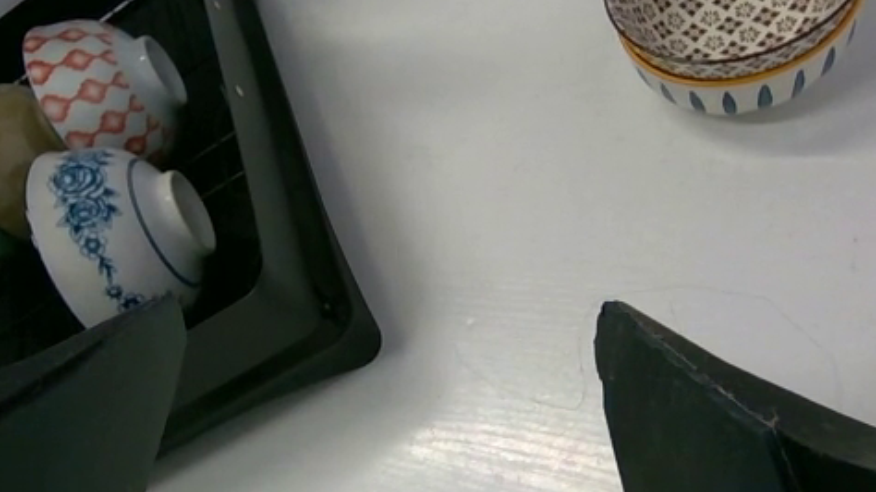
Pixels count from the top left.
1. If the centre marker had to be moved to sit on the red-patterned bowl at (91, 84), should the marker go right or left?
left
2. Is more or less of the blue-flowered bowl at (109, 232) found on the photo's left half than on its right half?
more
